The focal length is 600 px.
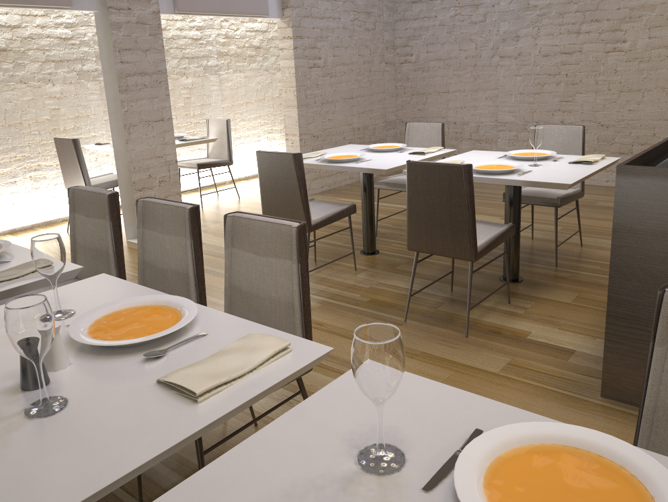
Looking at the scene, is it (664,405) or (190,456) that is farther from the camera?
(190,456)

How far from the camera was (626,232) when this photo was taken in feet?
7.52

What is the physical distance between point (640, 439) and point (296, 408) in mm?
789

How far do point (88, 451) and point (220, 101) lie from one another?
6.86 meters

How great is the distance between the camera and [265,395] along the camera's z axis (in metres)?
1.28

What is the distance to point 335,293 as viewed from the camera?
3822mm

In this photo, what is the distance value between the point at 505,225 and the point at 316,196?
353 cm

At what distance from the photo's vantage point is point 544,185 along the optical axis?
313 centimetres

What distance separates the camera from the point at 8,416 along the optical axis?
1190 millimetres

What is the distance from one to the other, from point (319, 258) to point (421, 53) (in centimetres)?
407

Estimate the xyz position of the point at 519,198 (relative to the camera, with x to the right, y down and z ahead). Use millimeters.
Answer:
(1161, -326, 3711)

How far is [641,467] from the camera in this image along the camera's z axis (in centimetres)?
91

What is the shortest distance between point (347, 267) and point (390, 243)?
646 mm

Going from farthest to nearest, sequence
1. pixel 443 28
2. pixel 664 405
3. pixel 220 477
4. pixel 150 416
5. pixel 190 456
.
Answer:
pixel 443 28 > pixel 190 456 > pixel 664 405 > pixel 150 416 > pixel 220 477

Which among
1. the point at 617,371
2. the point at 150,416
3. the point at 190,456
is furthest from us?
the point at 617,371

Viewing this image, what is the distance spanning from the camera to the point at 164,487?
6.99ft

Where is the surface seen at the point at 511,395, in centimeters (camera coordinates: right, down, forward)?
(76, 62, 259)

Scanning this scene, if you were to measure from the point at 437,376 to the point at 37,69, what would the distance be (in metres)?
5.03

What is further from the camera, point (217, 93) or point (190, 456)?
point (217, 93)

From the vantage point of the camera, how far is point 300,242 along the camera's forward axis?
6.36 feet

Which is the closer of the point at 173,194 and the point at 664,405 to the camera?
the point at 664,405

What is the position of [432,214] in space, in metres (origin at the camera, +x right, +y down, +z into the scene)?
(0.51, -0.19, 3.10)

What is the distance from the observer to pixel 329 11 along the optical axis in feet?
21.7
